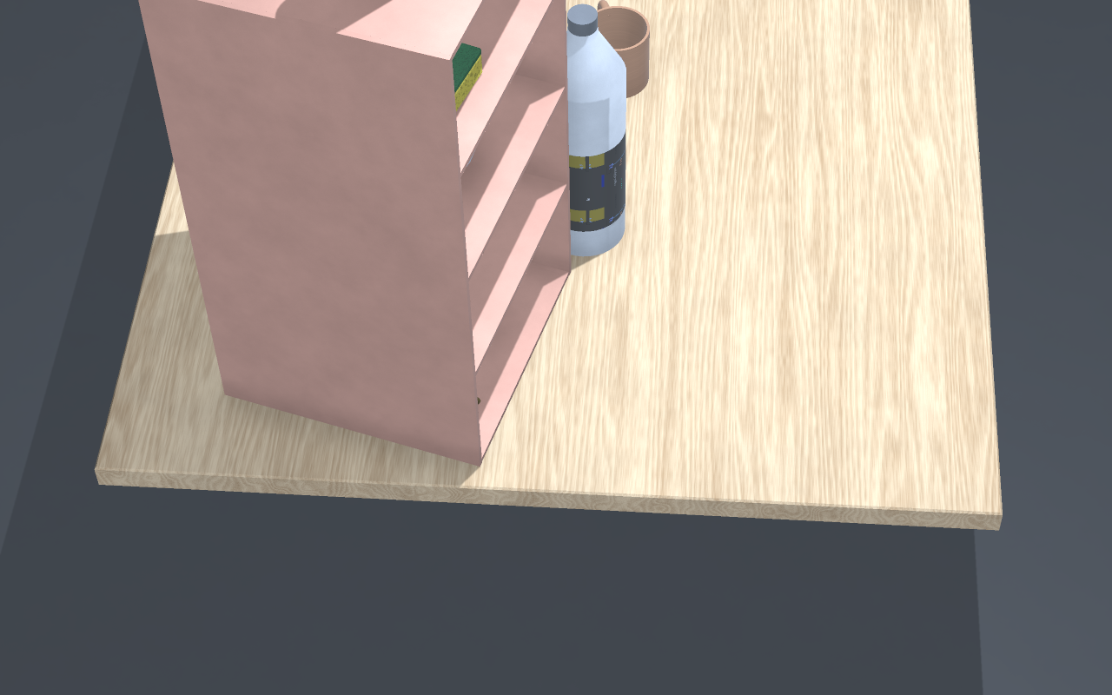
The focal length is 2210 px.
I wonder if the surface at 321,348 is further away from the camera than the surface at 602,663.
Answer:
no
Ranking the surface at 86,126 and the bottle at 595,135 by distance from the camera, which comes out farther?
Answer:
the surface at 86,126
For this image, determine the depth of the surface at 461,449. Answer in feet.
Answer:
7.2 feet
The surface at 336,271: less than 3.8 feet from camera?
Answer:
no
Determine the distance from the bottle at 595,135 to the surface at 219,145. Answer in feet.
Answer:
1.5 feet
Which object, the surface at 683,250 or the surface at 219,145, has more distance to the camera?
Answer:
the surface at 683,250
